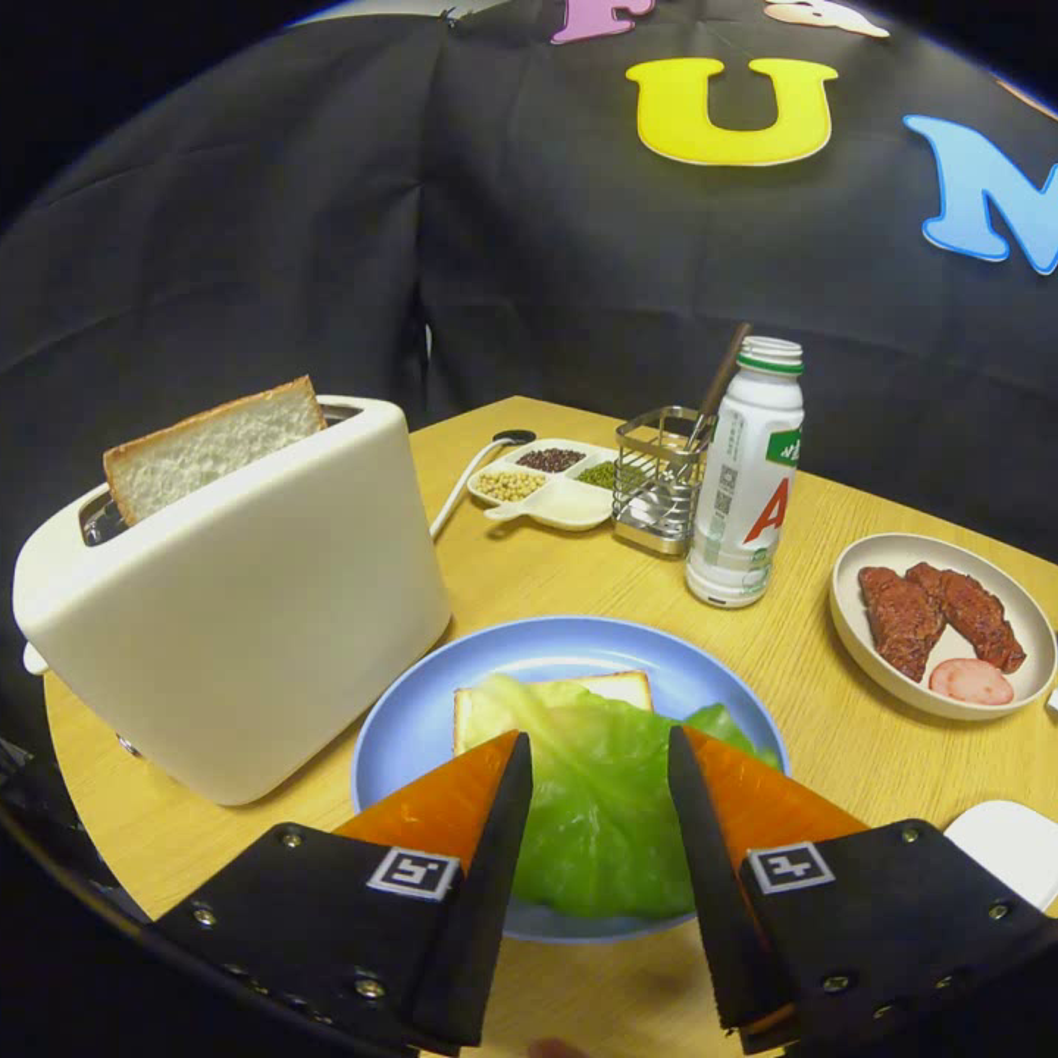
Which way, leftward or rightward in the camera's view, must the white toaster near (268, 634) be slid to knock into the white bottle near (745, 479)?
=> rightward
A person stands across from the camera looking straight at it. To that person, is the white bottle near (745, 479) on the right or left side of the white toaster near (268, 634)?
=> left
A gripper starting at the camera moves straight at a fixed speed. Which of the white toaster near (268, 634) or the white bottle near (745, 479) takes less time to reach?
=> the white toaster
